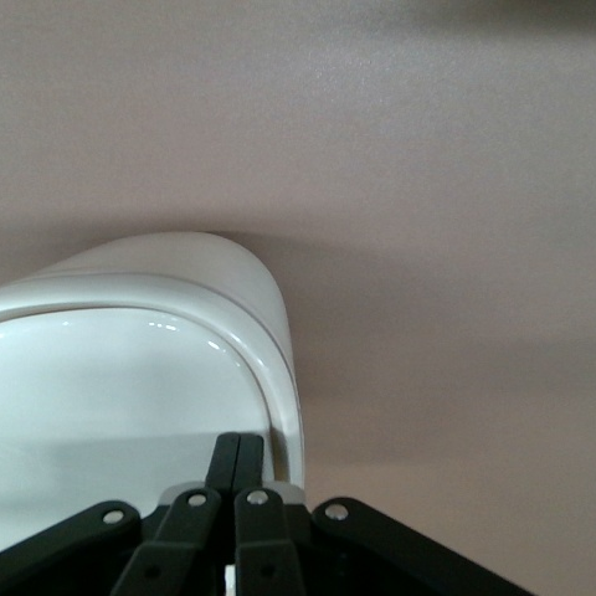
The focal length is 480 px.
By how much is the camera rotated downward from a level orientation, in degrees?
73 degrees.
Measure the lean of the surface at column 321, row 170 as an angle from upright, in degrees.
90 degrees.
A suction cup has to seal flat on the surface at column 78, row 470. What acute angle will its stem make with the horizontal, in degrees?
83 degrees.
